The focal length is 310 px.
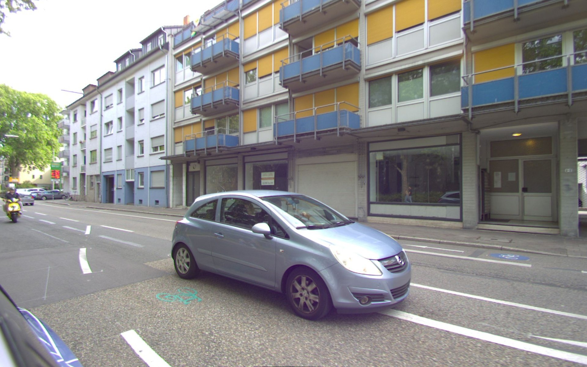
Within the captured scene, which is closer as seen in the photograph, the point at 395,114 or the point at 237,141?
the point at 395,114

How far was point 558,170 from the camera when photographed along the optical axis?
10.8 m

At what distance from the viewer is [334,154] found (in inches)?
552

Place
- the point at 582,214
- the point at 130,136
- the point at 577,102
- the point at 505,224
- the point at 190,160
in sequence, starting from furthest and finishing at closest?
the point at 130,136
the point at 190,160
the point at 505,224
the point at 582,214
the point at 577,102

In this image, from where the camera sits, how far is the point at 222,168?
71.1ft

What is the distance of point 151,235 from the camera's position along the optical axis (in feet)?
32.8

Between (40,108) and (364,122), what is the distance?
96678mm

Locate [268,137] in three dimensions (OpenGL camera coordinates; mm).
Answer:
(-1123, 2427, -16879)

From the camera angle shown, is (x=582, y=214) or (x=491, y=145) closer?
(x=582, y=214)

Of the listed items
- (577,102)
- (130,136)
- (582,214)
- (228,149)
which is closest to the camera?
(577,102)

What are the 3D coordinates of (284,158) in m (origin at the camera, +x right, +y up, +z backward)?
(-0.25, 1.24, -16.05)

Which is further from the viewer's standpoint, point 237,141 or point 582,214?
point 237,141

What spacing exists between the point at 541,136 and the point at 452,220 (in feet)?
14.7

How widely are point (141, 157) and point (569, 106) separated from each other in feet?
91.1

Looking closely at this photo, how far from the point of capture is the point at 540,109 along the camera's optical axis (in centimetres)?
862

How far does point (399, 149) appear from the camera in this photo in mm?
12091

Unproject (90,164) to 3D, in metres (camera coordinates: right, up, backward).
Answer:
(-23.13, 1.98, -35.61)

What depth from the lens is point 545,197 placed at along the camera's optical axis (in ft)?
36.3

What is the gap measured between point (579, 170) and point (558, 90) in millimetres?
2460

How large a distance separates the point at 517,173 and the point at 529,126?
2.41 m

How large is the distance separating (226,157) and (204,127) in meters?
3.30

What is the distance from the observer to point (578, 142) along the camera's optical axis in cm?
869

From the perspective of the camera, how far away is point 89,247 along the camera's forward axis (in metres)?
7.94
